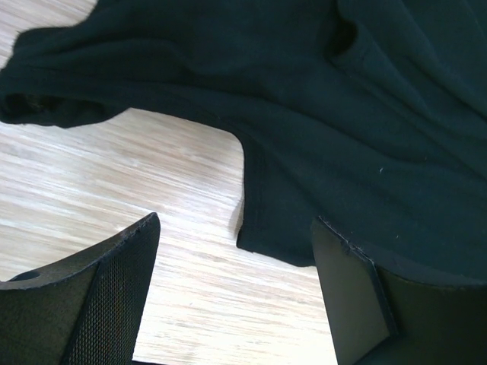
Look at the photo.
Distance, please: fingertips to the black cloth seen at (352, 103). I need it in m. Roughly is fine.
I estimate 0.13 m.
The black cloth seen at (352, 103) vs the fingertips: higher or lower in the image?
The black cloth seen at (352, 103) is higher in the image.
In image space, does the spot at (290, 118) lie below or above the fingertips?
In the photo, the spot at (290, 118) is above the fingertips.
